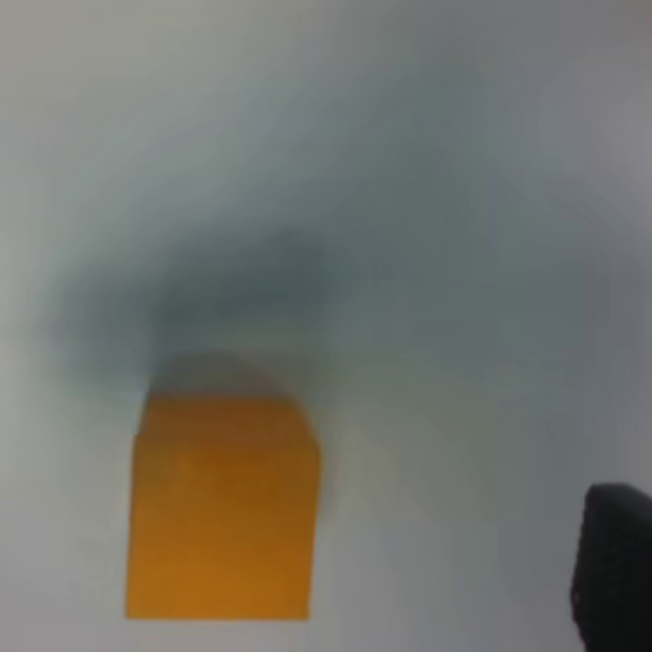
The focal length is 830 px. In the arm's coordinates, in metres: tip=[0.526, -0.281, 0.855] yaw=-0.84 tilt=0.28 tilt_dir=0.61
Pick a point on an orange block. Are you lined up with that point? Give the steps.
Orange block: pixel (223, 501)
Where the gripper would land: (235, 445)
Gap right in the picture ≈ -0.002 m
Gap up in the picture ≈ -0.011 m
Picture right, in the arm's axes = (cos(yaw), sin(yaw)) = (cos(-0.84), sin(-0.84)) = (0.667, -0.745)
Picture up, in the arm's axes = (-sin(yaw), cos(yaw)) = (0.745, 0.667)
Move = gap right × picture right + gap up × picture up = -0.002 × (0.667, -0.745) + (-0.011) × (0.745, 0.667) = (-0.010, -0.006) m
Goal = tip + move = (0.526, -0.281) + (-0.010, -0.006) = (0.516, -0.287) m
Distance to move = √((-0.010)² + (-0.006)²) = 0.012 m
Lined up (within 0.02 m)? 0.012 < 0.02, so yes
